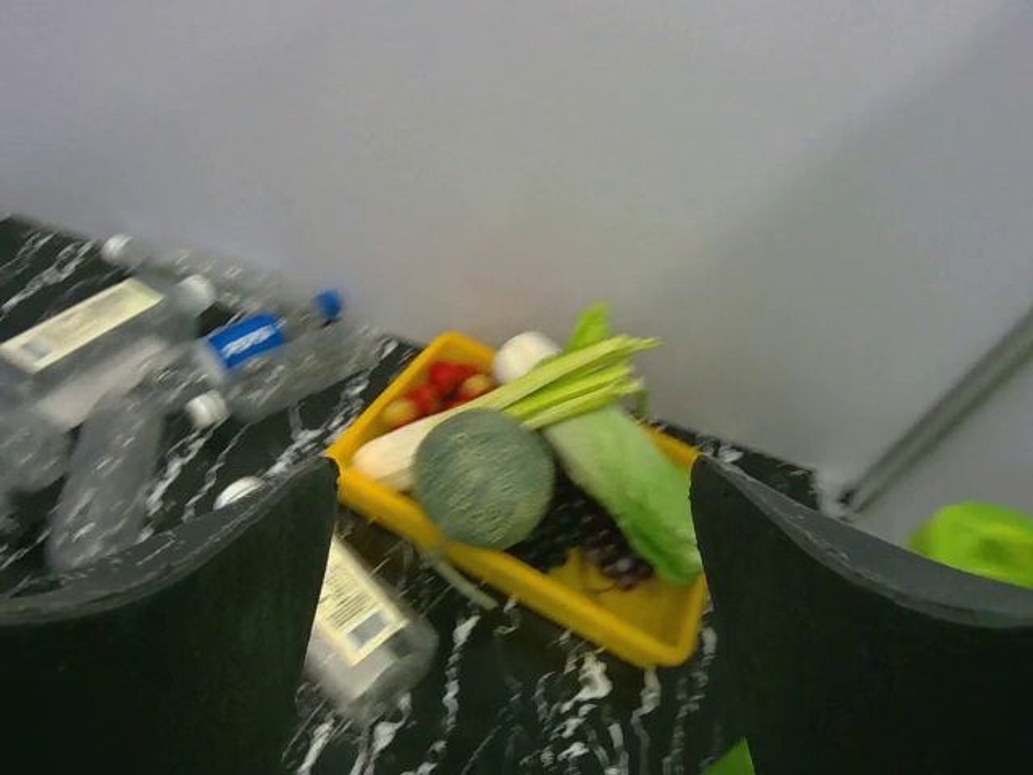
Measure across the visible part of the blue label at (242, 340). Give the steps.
Physical size ≈ 7.3 cm
Edge pixels: (216, 353), (279, 324)
Apparent size = sqrt((279 - 216)^2 + (353 - 324)^2) = 69 px
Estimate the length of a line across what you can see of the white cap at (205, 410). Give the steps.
Physical size ≈ 3.7 cm
Edge pixels: (189, 419), (224, 402)
Apparent size = sqrt((224 - 189)^2 + (419 - 402)^2) = 39 px
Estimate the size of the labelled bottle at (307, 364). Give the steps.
Physical size ≈ 22.4 cm
Edge pixels: (192, 420), (374, 333)
Apparent size = sqrt((374 - 192)^2 + (420 - 333)^2) = 202 px
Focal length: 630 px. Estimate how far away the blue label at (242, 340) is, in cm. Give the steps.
Distance = focal length * physical size / apparent size = 630 * 7.3 / 69 = 66.7 cm
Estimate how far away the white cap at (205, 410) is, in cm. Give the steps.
Distance = focal length * physical size / apparent size = 630 * 3.7 / 39 = 59.8 cm
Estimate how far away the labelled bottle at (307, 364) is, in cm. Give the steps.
Distance = focal length * physical size / apparent size = 630 * 22.4 / 202 = 69.9 cm
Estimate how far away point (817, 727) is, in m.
0.087
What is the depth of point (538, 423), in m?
0.600
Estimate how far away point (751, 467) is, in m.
0.801
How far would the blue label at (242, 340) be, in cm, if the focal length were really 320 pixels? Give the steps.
Distance = focal length * physical size / apparent size = 320 * 7.3 / 69 = 33.9 cm
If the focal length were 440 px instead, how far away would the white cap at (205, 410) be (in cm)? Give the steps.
Distance = focal length * physical size / apparent size = 440 * 3.7 / 39 = 41.7 cm
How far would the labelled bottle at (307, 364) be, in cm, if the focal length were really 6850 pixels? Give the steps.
Distance = focal length * physical size / apparent size = 6850 * 22.4 / 202 = 759.6 cm
